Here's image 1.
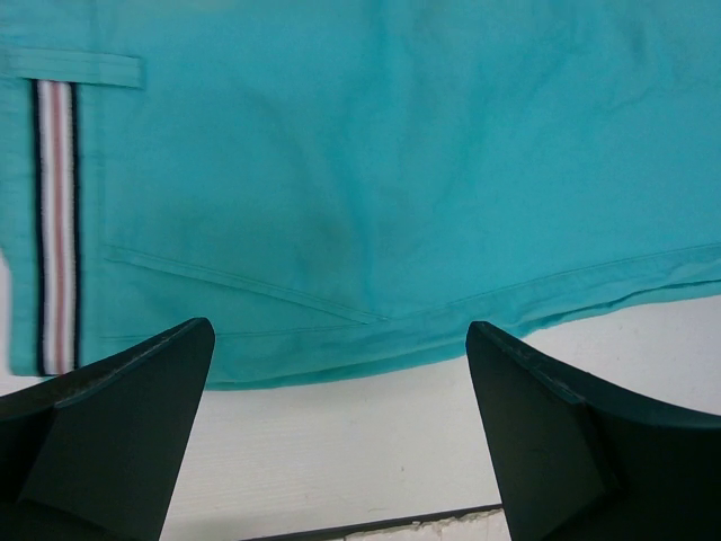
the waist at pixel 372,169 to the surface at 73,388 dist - 20.9 centimetres
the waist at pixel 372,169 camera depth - 26.4 centimetres
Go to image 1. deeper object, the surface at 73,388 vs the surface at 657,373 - the surface at 657,373
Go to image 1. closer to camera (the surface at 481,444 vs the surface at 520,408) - the surface at 520,408
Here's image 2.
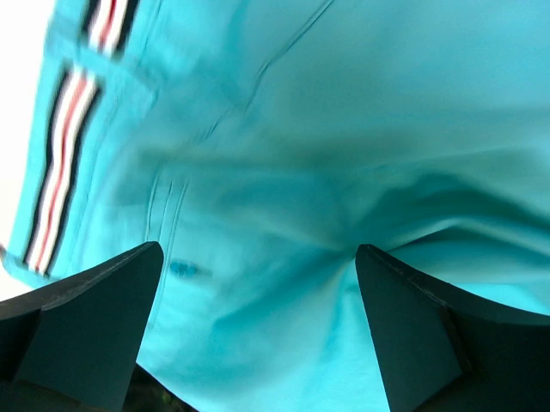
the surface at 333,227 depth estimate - 16.0 centimetres
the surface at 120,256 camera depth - 12.3 centimetres
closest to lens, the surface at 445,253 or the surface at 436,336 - the surface at 436,336
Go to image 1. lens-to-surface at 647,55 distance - 29.8 centimetres
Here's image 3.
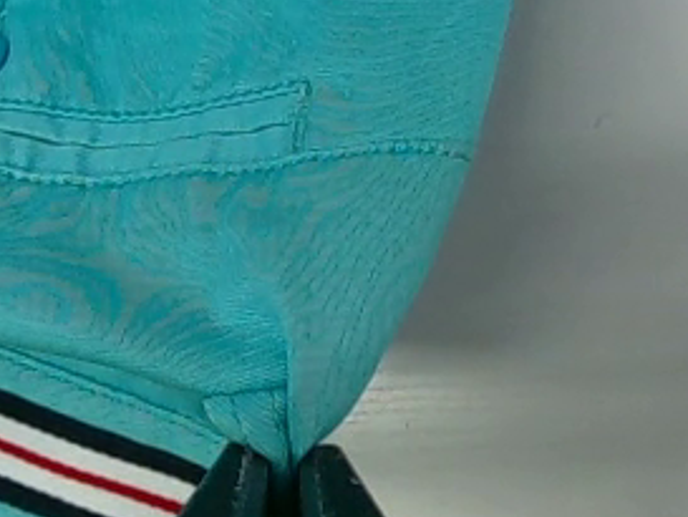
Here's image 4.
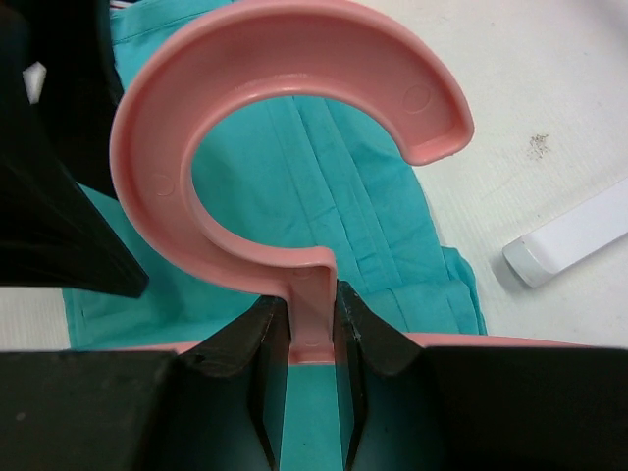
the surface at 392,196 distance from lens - 24.8 centimetres
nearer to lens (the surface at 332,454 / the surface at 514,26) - the surface at 332,454
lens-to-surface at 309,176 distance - 25.8 centimetres
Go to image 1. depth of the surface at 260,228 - 26.4 centimetres
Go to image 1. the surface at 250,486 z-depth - 29.5 centimetres
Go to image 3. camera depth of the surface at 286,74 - 20.7 centimetres
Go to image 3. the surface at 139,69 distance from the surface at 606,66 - 9.9 centimetres
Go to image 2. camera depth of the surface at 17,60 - 16.7 centimetres
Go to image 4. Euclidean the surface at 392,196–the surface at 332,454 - 15.8 centimetres
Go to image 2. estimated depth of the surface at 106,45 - 15.4 centimetres
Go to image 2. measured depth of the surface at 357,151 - 14.5 centimetres
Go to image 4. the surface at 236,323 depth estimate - 9.8 centimetres
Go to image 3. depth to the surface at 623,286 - 22.4 centimetres
